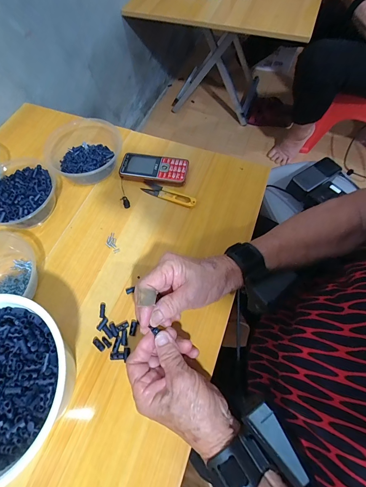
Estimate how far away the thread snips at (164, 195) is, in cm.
49.2
